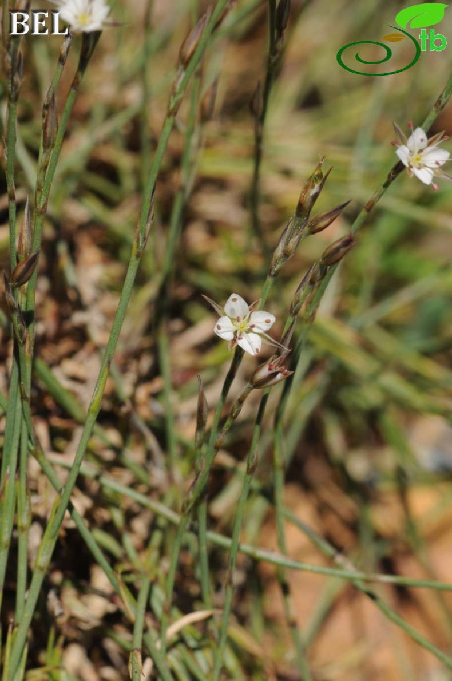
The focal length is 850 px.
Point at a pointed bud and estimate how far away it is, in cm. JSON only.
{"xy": [201, 416], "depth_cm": 10.6}
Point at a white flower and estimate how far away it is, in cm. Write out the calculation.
Location: (243, 324)
Endpoints: (203, 296), (278, 347)
Apparent size = √((278 - 203)² + (347 - 296)²) = 91 px
Actual size ≈ 1.1 cm
Depth = focal length × actual size / apparent size = 850 × 1.1 / 91 = 10.3 cm
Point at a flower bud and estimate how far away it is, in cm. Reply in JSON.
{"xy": [311, 191], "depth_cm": 9.6}
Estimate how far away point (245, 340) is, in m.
0.10
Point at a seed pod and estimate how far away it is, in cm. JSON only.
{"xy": [25, 234], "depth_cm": 10.2}
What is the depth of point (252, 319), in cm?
10.2
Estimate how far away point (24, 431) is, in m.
0.11
